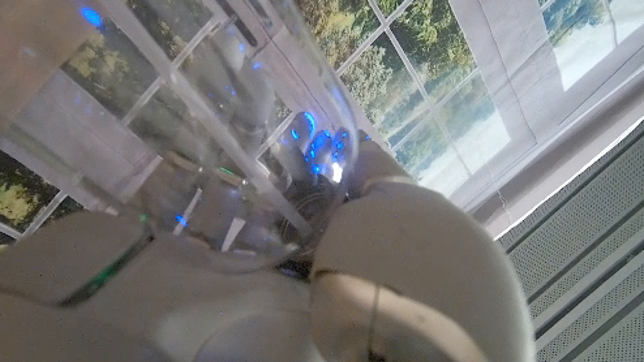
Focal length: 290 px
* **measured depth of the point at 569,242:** 131.6 centimeters
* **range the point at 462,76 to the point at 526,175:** 31.5 centimeters
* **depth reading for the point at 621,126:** 77.1 centimeters
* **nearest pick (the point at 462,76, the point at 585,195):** the point at 462,76
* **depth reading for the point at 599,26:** 68.7 centimeters
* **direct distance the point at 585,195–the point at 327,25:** 146.3 centimeters
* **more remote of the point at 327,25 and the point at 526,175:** the point at 526,175
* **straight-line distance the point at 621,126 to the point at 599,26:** 23.3 centimeters
